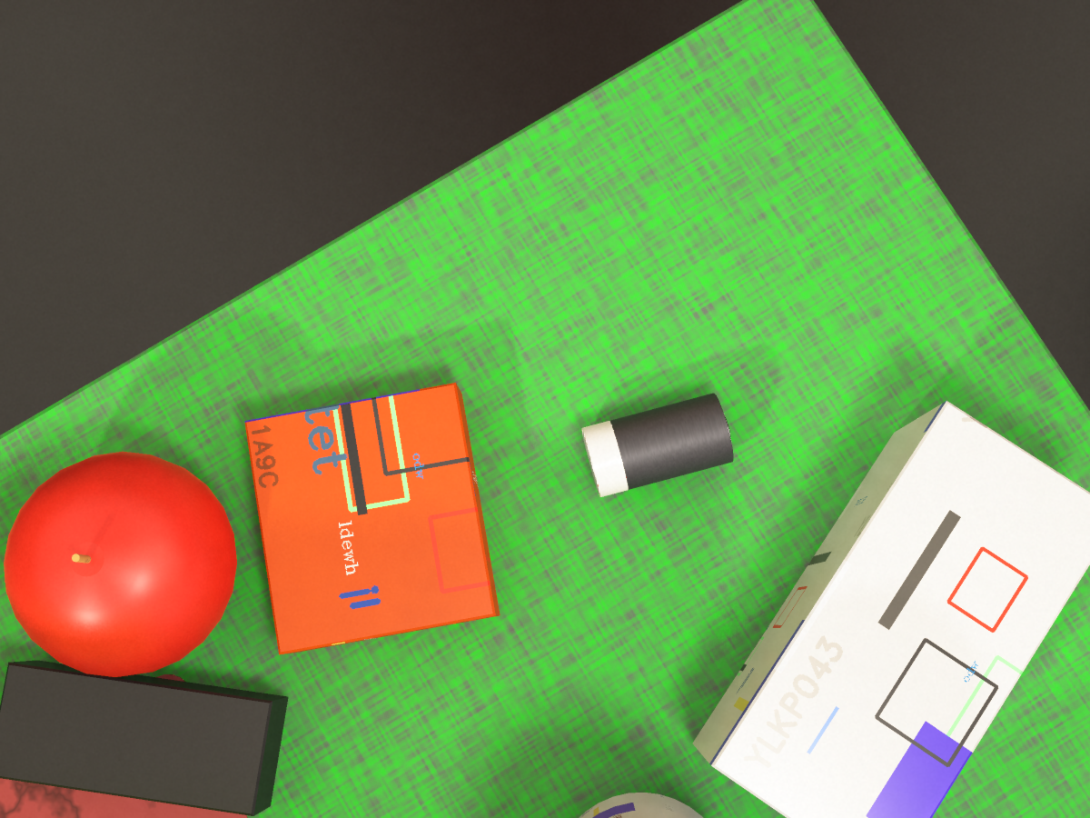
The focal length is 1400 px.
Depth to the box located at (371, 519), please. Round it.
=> ~0.49 metres
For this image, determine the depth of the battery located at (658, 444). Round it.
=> ~0.49 metres
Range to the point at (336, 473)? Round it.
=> ~0.49 metres
